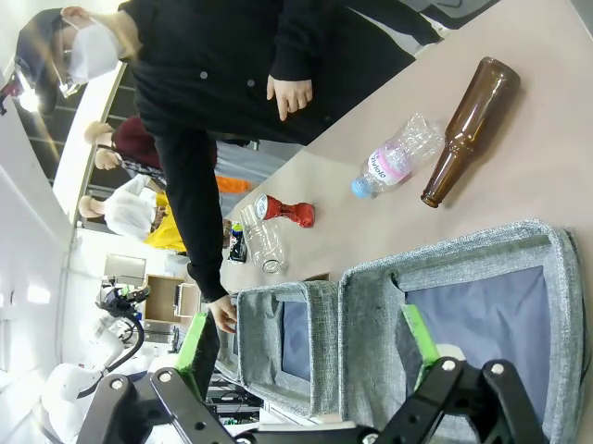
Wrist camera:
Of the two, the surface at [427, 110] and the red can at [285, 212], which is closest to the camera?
Pretty sure it's the surface at [427, 110].
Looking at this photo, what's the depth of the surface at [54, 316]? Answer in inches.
141.3 inches.
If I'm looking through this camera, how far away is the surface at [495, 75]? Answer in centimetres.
About 29.8 centimetres.
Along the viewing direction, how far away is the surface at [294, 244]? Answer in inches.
It's roughly 30.4 inches from the lens.
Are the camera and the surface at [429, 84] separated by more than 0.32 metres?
yes
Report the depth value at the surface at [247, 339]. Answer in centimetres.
It's roughly 72.0 centimetres from the lens.
